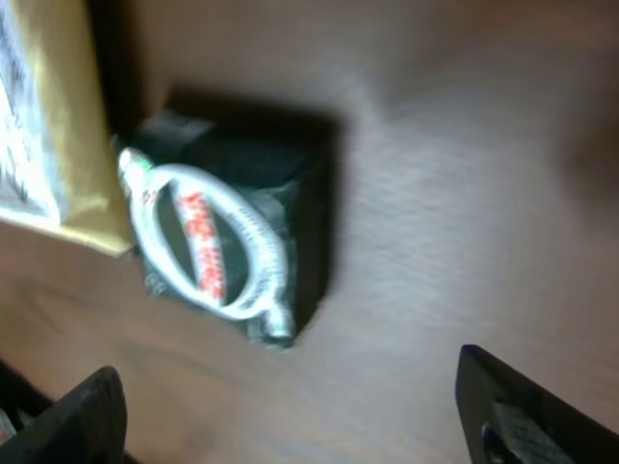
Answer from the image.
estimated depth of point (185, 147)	13 cm
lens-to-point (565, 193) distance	11 cm
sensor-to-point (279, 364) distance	20 cm
